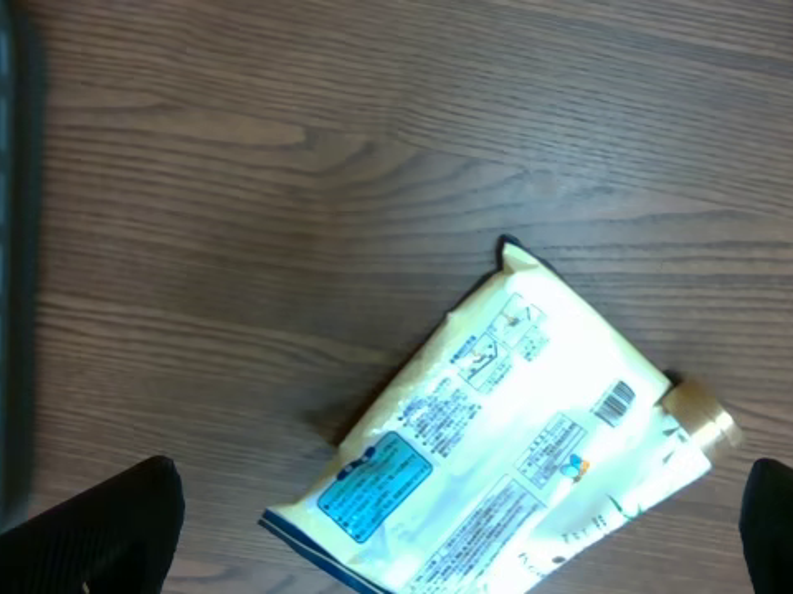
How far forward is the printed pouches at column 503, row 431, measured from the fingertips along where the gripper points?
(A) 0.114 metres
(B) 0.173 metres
(B) 0.173 metres
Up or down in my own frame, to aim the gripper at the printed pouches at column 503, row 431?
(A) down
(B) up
(A) down
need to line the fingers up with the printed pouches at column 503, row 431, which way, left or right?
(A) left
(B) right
(B) right
